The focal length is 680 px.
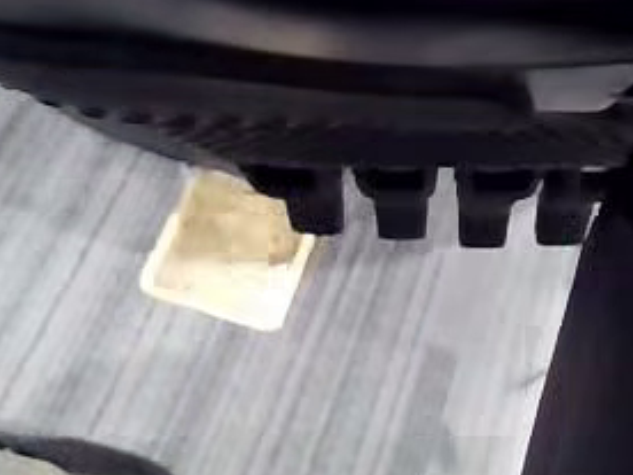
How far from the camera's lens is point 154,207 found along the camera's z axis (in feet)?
2.14

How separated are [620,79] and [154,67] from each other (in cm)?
4.0

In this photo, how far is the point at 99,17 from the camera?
0.06m

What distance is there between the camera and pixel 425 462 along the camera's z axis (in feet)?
1.93

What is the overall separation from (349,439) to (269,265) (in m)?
0.17

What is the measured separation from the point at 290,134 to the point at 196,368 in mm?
555

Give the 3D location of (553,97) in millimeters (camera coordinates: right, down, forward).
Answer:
(21, -12, 59)

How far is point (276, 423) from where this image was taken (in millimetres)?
594

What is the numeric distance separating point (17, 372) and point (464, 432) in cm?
37.4

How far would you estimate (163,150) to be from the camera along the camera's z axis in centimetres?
8.7

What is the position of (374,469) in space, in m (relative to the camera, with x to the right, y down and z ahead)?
(0.050, 0.203, 0.585)

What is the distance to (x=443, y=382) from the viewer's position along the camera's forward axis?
61.2cm

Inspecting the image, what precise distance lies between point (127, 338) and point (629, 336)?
593 mm

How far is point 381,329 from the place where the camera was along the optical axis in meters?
0.63

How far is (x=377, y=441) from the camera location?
0.59 m

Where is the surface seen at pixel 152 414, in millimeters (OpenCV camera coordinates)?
(-133, 147, 590)

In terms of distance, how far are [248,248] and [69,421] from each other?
201 mm

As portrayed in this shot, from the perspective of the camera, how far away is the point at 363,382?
610 mm
